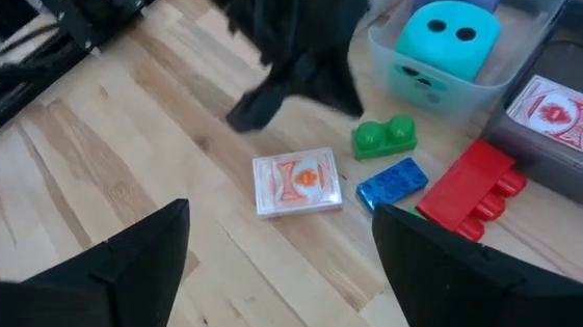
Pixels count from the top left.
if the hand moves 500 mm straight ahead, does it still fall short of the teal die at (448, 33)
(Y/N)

N

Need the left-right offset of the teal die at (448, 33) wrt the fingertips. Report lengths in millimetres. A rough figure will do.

right 181 mm

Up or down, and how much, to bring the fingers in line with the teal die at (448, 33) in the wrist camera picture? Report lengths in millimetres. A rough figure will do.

up 55 mm

